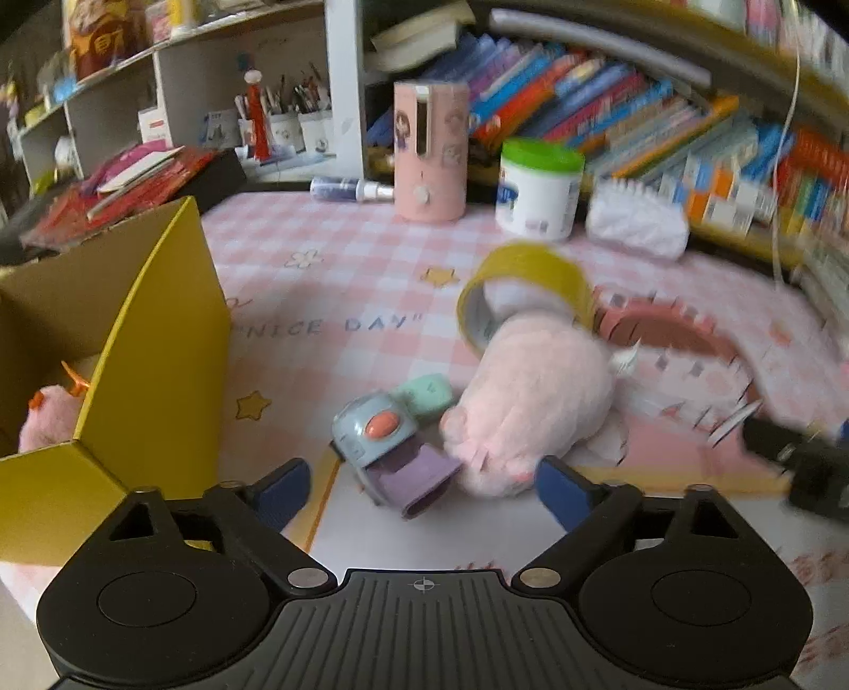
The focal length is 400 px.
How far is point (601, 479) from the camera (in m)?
0.215
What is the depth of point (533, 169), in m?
0.352
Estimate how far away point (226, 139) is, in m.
0.635
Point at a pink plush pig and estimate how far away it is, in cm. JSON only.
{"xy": [536, 404], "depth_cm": 17.4}
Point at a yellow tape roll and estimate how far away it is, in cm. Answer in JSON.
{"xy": [523, 287], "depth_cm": 23.7}
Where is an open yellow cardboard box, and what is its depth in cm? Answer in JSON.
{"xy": [154, 372], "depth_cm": 15.5}
